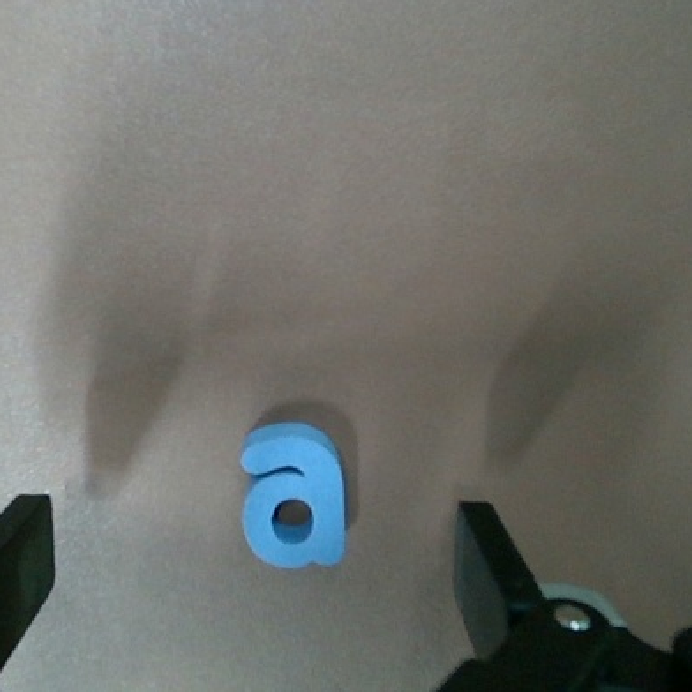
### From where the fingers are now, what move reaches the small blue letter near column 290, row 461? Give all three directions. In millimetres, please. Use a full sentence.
Getting the fingertips onto the small blue letter near column 290, row 461 requires moving 9 millimetres to the right, 22 millimetres up and 10 millimetres back.

